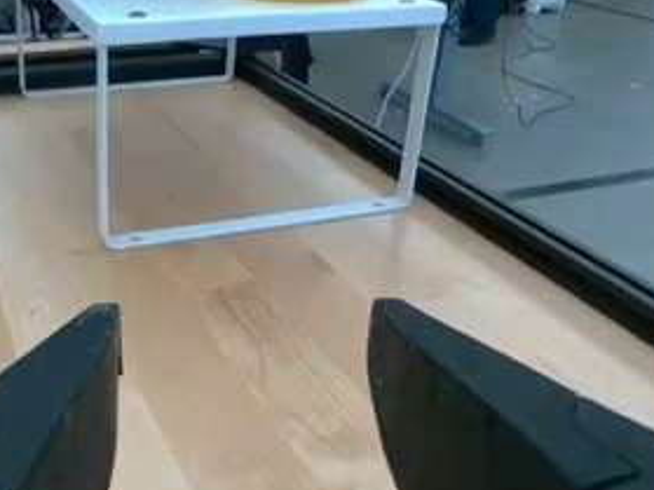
<question>How far back from the lens is point (216, 282)?</question>
<answer>Approximately 16.8 inches.</answer>
<question>How far apart are point (317, 388) and point (216, 282) in real space, point to point?</question>
<answer>Approximately 3.9 inches.</answer>
<question>Say how much deeper point (416, 19) sits than point (167, 350).</question>
<answer>Approximately 4.3 inches.</answer>
<question>I need to know which is nearer the camera, point (317, 388) or point (116, 158).</question>
<answer>Point (317, 388).</answer>
<question>Say the depth of point (385, 392).</question>
<answer>Approximately 4.1 inches.</answer>
<question>Please determine how far apart point (416, 19) and point (116, 158) are.</question>
<answer>Approximately 9.5 inches.</answer>
<question>Are the camera and point (430, 355) separated by more than 9 inches? (yes/no)</question>
<answer>No.</answer>
<question>distance from point (385, 392) to point (167, 350)?</question>
<answer>Approximately 10.9 inches.</answer>
